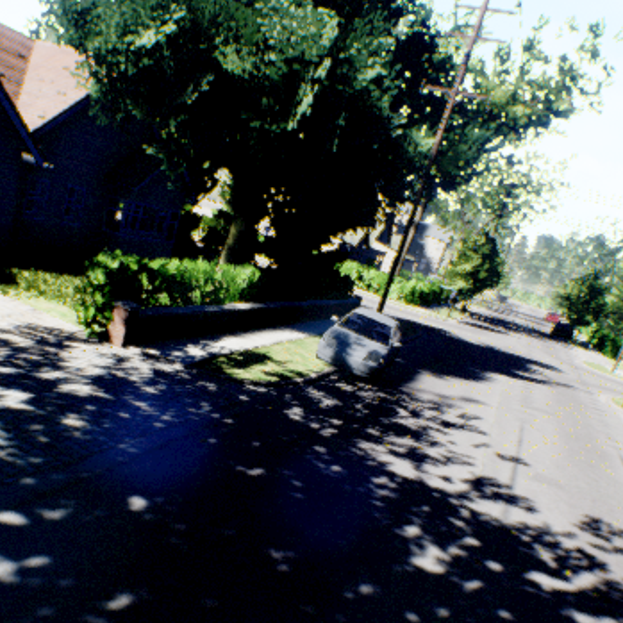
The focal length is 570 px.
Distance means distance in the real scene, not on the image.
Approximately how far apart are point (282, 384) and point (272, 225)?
52.5 ft

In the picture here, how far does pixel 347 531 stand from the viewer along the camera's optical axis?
741 cm

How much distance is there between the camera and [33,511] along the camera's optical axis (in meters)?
5.63

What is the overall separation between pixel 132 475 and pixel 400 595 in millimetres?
3599

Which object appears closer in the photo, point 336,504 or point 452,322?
point 336,504

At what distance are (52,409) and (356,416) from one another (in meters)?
6.71

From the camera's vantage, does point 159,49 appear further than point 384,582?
Yes

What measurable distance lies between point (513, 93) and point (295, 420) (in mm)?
41257

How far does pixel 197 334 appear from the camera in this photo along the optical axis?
15.3m

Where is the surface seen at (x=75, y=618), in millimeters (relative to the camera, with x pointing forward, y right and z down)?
(4403, -1995, 2607)

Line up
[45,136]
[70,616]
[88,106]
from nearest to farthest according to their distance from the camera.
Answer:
[70,616] → [45,136] → [88,106]

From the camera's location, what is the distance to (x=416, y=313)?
4177cm

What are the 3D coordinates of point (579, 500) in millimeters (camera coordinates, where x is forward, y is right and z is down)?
(11760, 5390, 3907)

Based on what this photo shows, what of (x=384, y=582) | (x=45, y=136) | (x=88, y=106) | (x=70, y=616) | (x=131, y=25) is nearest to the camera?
(x=70, y=616)

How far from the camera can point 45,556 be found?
502 cm

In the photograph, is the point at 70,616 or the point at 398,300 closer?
the point at 70,616

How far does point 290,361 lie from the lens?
15506mm

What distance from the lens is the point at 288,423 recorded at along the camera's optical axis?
1081cm

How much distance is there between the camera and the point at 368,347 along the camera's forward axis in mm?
16174

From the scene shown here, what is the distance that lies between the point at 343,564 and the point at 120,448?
11.2 feet

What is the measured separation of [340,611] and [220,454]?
340cm

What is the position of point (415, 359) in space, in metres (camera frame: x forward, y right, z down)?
(22.52, 3.93, 2.00)

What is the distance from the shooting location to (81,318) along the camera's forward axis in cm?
1279
